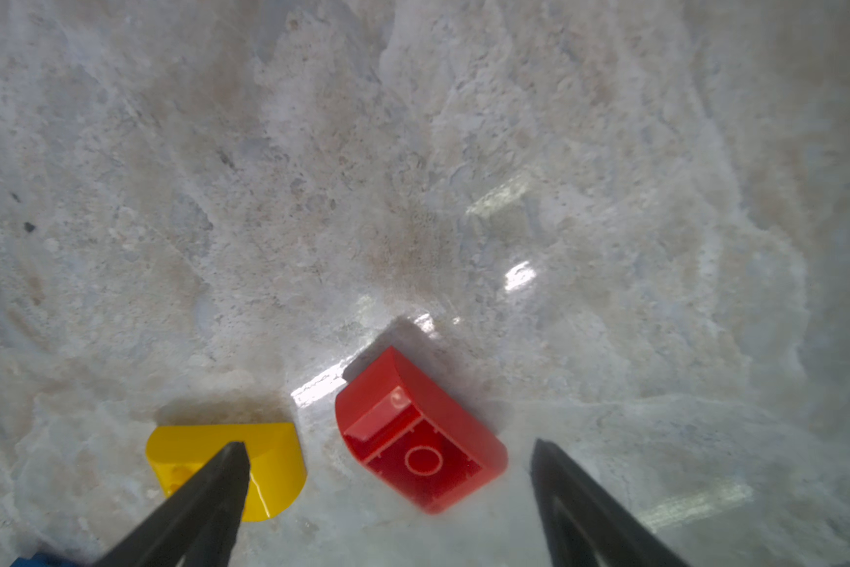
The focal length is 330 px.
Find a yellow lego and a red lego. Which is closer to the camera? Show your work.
Yellow lego: pixel (180, 447), depth ≈ 13.5 cm
Red lego: pixel (413, 437), depth ≈ 11.5 cm
Depths: 11.5 < 13.5
Closer: red lego
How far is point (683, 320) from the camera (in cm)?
11.2
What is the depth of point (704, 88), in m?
0.088
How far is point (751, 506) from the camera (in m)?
0.141
